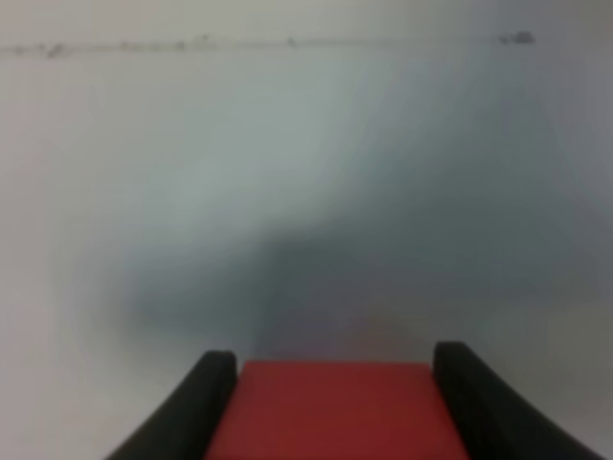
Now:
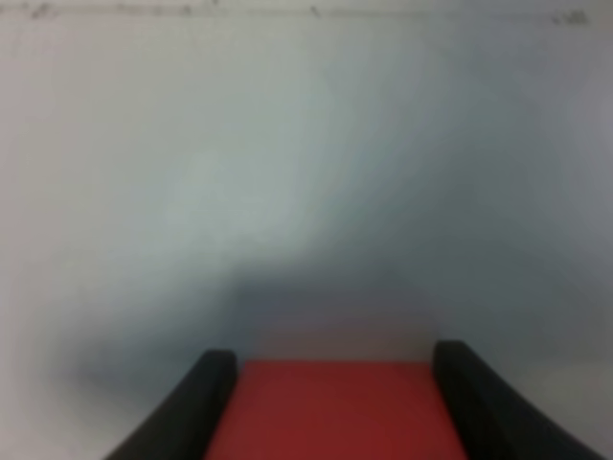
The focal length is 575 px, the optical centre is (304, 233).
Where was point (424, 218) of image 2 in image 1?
[388, 233]
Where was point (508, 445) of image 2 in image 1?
on the gripper
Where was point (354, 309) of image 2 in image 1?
[335, 309]
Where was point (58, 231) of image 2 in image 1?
[91, 253]
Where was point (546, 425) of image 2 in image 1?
on the gripper
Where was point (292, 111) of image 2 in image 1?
[276, 150]
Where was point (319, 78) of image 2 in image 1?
[297, 123]
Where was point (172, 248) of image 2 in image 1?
[184, 264]
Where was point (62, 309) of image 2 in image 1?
[97, 316]
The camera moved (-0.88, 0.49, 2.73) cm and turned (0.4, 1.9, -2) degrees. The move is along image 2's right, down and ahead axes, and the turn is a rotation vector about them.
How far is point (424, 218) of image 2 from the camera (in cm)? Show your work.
In image 1: (388, 233)
Lens distortion: small
Corrected for the turn = (388, 233) rotated by (-0.4, -1.9, 2) degrees = (368, 240)
Disparity in x = 368 - 424 = -56 px
Pixels from centre = 368 - 304 = 64 px
Depth = (focal length × move right - pixels from centre × move ahead) / disparity = (575 × (-0.88) - 64 × 2.73) / (-56) = (-506 - 174.72) / (-56) = -680.72 / (-56) = 12.2 cm
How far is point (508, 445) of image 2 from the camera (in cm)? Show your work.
In image 1: it moves with the camera, so can't triangulate
Depth by eye ≈ 8.1 cm
